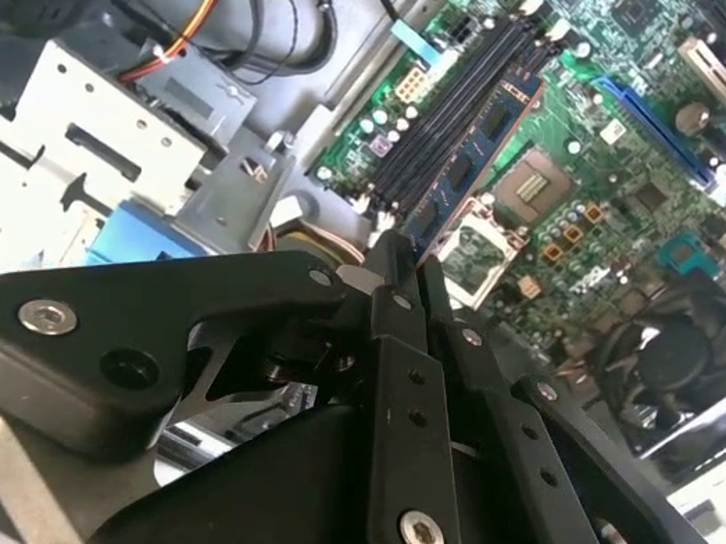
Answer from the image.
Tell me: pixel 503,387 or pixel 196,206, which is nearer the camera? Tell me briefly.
The closer one is pixel 503,387.
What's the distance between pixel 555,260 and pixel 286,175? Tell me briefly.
It comes to 19.7 cm.
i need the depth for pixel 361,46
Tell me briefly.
Roughly 33.4 cm.
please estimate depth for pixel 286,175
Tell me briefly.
Approximately 31.8 cm.
